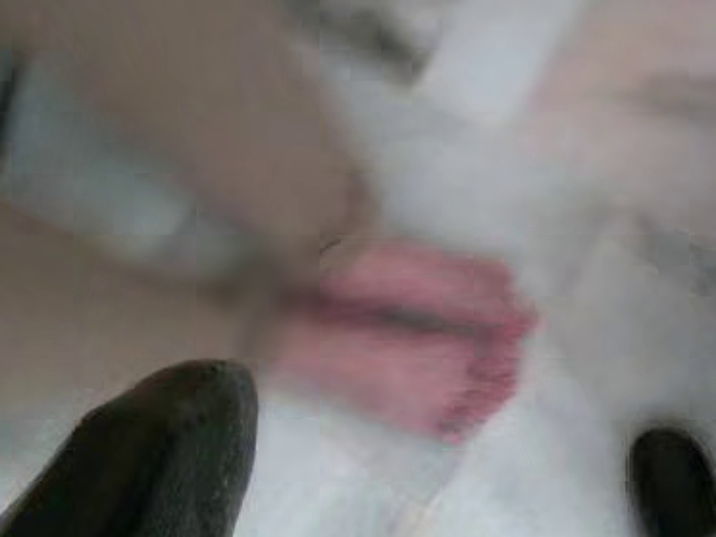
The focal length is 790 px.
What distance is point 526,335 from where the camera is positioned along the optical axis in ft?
2.21

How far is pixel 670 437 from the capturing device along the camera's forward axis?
604 millimetres

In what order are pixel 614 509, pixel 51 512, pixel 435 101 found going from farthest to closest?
1. pixel 435 101
2. pixel 614 509
3. pixel 51 512

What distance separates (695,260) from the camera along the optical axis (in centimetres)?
65.8

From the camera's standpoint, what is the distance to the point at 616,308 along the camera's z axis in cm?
66.1

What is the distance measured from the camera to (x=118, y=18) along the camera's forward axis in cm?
33.8

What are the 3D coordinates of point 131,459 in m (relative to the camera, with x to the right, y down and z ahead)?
(-0.020, 0.017, 0.072)

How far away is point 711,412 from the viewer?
2.010 feet

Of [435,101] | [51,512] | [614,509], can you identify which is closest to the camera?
[51,512]

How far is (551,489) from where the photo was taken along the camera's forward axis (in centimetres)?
62.9

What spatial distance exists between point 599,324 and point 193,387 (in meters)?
0.62

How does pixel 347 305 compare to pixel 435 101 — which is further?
pixel 435 101

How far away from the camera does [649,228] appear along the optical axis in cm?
67.7

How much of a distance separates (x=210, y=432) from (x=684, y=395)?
0.62 meters

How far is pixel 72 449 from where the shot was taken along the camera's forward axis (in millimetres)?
74

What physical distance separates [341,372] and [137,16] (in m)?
0.37

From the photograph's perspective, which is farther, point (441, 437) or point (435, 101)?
point (435, 101)

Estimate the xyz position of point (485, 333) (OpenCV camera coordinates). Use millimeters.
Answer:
(109, 56, 660)

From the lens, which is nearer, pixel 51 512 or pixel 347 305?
pixel 51 512

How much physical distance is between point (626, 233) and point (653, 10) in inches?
9.63

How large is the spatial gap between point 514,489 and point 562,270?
0.20 meters

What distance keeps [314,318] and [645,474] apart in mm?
296

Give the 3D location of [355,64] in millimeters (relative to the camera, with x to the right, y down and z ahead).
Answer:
(-1, -207, 821)
